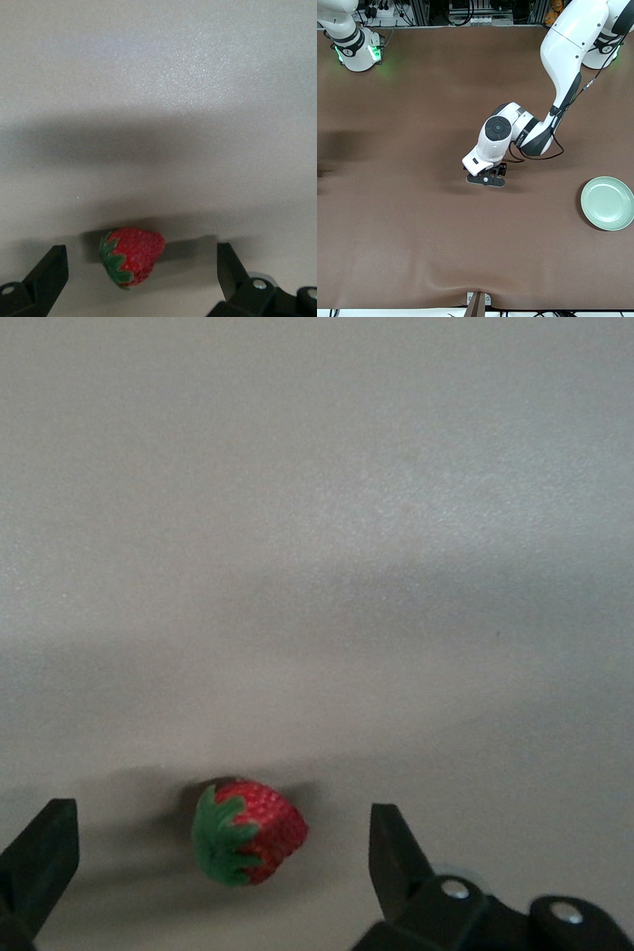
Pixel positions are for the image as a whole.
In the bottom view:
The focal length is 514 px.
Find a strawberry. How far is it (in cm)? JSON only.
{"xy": [247, 831], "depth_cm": 14.8}
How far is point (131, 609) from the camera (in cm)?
16.5
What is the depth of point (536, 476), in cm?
17.6
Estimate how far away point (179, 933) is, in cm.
17.5
